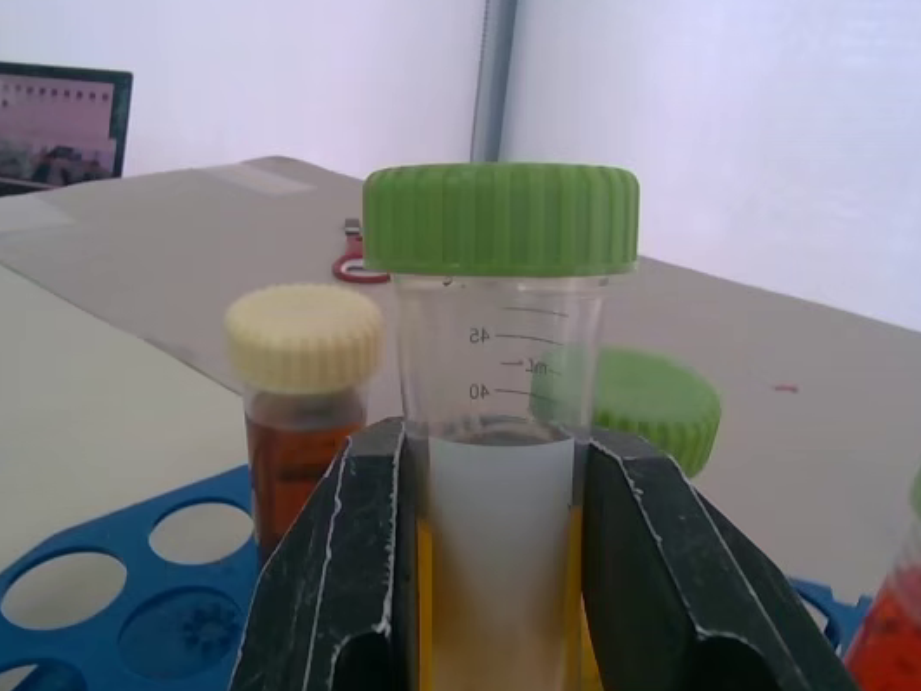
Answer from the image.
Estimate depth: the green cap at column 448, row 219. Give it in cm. 7.1 centimeters.
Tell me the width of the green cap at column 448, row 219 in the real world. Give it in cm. 1.1 centimeters.
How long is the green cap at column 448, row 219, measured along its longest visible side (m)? 0.030 meters.
